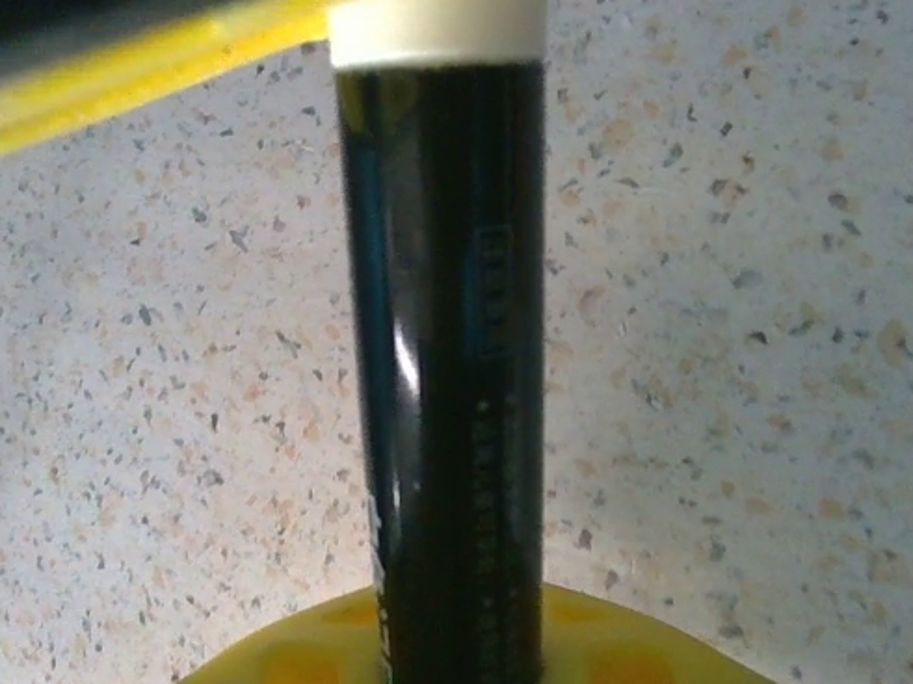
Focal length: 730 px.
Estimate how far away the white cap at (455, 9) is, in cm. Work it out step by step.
True span ≈ 1.5 cm
Endpoints: (328, 21), (545, 2)
Span in the image = √((545 - 328)² + (21 - 2)²) = 218 px
Depth = focal length · true span / span in the image = 730 · 1.5 / 218 = 5.0 cm
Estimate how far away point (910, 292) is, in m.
0.09
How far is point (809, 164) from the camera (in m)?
0.10
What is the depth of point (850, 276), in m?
0.10
